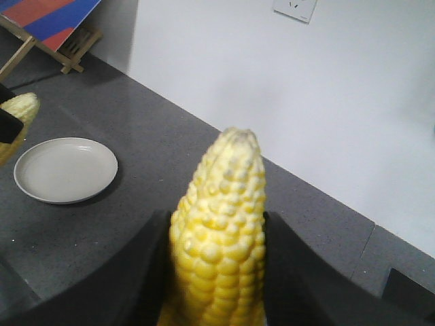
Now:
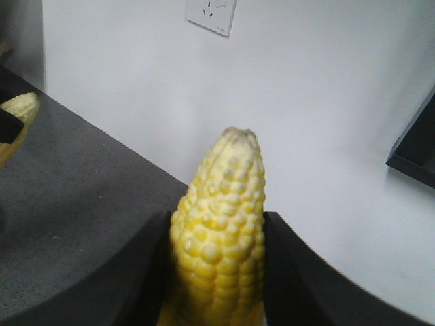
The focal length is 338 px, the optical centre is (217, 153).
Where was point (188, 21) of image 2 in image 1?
[274, 11]
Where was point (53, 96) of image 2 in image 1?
[134, 77]
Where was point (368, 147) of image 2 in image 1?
[423, 110]
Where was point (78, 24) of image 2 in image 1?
[170, 14]
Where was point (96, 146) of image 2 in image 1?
[177, 117]
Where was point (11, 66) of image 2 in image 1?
[96, 51]
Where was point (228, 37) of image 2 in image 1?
[308, 23]
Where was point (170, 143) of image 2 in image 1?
[244, 114]
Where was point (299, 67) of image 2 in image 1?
[369, 47]
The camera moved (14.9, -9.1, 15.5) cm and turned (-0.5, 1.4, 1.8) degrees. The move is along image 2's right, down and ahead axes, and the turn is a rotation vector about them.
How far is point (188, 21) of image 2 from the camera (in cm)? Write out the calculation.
Same point in image 1: (274, 11)
Lens distortion: small
With the camera's turn undone = (274, 11) rotated by (0.5, -1.4, -1.8) degrees = (261, 6)
Parallax in x = 261 - 188 = 73 px
Pixels from centre = 261 - 217 = 44 px
Depth = (focal length * move right - pixels from centre * move ahead) / parallax = (338 * 14.9 - 44 * 15.5) / 73 = (5036.2 - 682) / 73 = 4354.2 / 73 = 59.6 cm
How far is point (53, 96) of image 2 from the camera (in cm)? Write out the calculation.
Same point in image 1: (134, 77)
Lens distortion: small
With the camera's turn undone = (134, 77) rotated by (0.5, -1.4, -1.8) degrees = (123, 76)
Parallax in x = 123 - 53 = 70 px
Pixels from centre = 123 - 217 = -94 px
Depth = (focal length * move right - pixels from centre * move ahead) / parallax = (338 * 14.9 - (-94) * 15.5) / 70 = (5036.2 - (-1457)) / 70 = 6493.2 / 70 = 92.8 cm
